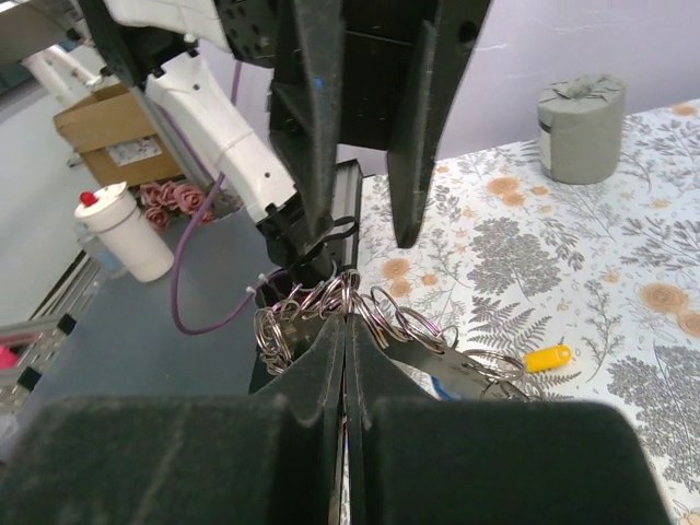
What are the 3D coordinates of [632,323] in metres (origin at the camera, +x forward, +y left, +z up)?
(0.427, -0.283, -0.056)

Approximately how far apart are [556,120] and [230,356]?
528mm

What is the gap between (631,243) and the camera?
499mm

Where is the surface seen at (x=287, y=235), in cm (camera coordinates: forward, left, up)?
(50.3, 7.4, 3.7)

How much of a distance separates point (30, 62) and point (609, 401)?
1.50 m

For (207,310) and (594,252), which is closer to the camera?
(594,252)

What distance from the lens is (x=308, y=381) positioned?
3.40 inches

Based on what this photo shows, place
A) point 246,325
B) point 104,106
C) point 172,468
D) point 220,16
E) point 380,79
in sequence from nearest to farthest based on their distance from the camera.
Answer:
point 172,468, point 380,79, point 220,16, point 246,325, point 104,106

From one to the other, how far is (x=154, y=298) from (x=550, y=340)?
61.0cm

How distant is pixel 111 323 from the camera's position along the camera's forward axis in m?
0.71

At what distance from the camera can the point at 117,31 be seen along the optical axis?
1.358 ft

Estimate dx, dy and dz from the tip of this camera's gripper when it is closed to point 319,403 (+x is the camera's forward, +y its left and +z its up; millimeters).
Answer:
(-75, 4, -4)

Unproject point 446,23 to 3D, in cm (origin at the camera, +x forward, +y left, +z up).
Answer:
(15.3, -3.5, 8.7)

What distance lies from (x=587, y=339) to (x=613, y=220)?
0.626ft

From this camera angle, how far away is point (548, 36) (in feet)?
2.20

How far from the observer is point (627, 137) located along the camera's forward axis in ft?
2.12

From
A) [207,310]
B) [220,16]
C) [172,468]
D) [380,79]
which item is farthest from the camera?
[207,310]

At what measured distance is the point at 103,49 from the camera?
17.42 inches

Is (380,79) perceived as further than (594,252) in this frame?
No

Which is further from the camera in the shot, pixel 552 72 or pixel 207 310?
pixel 552 72

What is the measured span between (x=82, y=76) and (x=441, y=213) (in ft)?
3.70

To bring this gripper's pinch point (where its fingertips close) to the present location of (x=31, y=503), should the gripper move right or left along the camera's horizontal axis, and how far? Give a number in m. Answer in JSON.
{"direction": "left", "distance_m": 0.020}

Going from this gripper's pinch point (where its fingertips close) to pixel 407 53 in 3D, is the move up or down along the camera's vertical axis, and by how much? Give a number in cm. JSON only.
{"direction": "up", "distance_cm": 10.7}

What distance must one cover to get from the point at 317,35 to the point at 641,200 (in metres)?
0.55

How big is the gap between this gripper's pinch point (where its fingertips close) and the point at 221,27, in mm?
268

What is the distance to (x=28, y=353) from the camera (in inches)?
27.77

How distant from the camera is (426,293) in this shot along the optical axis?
0.54 metres
